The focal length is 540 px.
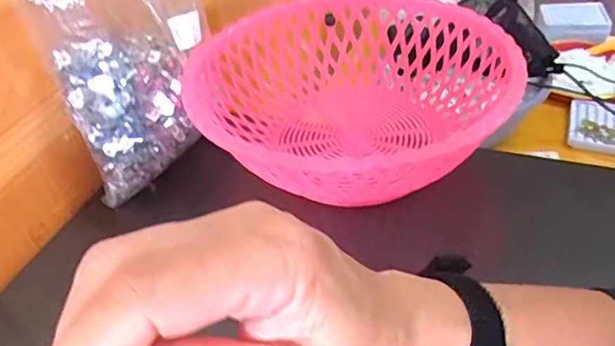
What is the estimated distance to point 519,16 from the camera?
84.2cm

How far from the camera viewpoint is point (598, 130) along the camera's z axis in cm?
92.8

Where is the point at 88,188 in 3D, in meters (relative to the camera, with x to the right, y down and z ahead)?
(-0.220, 0.015, 0.563)

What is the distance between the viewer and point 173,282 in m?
0.14

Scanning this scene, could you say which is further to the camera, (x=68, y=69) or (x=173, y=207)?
(x=173, y=207)

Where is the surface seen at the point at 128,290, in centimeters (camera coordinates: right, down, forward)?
(-4.5, 3.0, 14.2)

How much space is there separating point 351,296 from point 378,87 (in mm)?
493

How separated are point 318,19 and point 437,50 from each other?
0.14 m

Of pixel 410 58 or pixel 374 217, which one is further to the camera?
pixel 410 58

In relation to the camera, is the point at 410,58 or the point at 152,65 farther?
the point at 410,58

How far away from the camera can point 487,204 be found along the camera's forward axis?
0.50 meters

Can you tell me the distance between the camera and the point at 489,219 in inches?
19.79

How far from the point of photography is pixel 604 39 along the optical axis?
118.6 cm

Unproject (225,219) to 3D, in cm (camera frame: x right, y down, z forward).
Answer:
(-2.6, 1.5, 17.5)

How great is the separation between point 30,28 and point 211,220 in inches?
14.95

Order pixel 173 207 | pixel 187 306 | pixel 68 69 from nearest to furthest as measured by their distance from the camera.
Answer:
pixel 187 306 → pixel 68 69 → pixel 173 207

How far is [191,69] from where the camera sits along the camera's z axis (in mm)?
532

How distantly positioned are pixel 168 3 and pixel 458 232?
350 mm

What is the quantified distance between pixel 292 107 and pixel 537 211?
0.938 ft

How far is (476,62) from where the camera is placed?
55.0 centimetres

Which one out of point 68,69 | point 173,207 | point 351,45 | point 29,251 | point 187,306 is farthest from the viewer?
point 351,45

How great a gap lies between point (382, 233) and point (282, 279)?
35.7 cm

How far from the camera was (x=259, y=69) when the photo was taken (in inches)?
24.05
